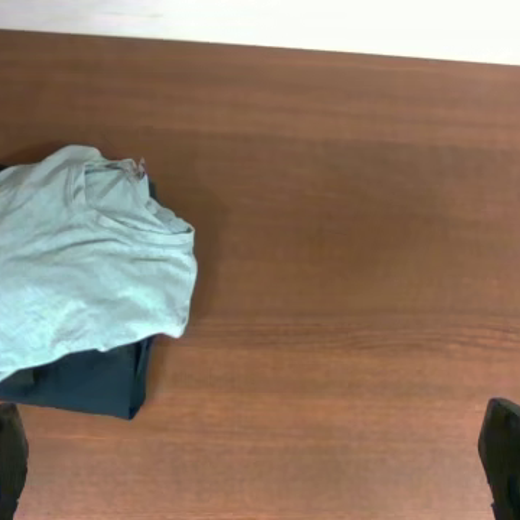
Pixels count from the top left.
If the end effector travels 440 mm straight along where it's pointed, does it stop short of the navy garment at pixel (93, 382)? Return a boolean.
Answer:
false
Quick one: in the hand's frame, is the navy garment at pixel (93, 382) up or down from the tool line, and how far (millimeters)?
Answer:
In the end effector's frame, the vertical correction needed to align with the navy garment at pixel (93, 382) is 227 mm down.
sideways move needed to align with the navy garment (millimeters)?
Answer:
156 mm to the left to line up with the navy garment.
